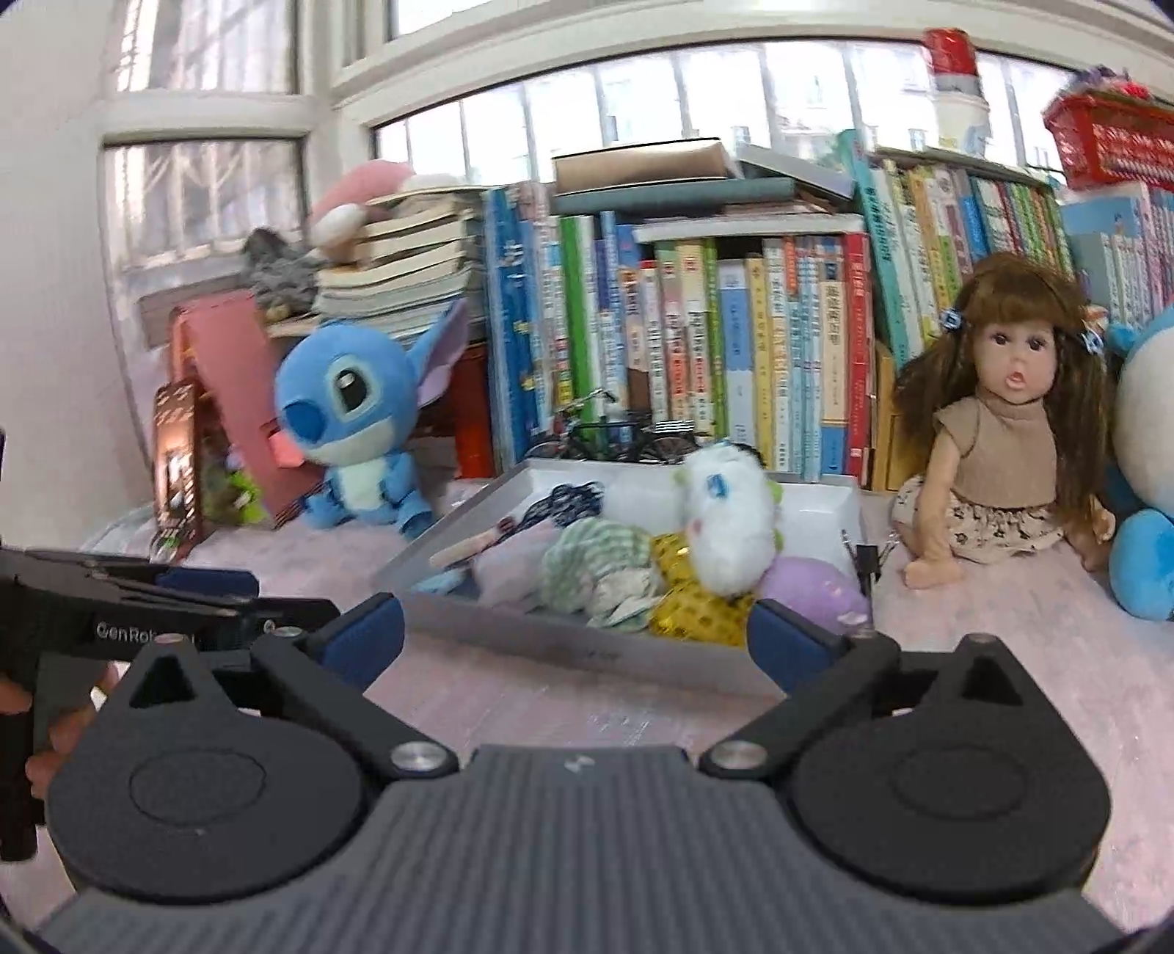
Q: How far is the box at (817, 511) from me, looking through this camera?
[A] 413mm [B] 635mm
A: A
Q: How far should the jaws open to grab the white fluffy plush at (731, 501)?
[A] 23mm [B] 45mm
A: B
Q: Find the depth of the white fluffy plush at (731, 501).
[A] 259mm [B] 487mm
A: A
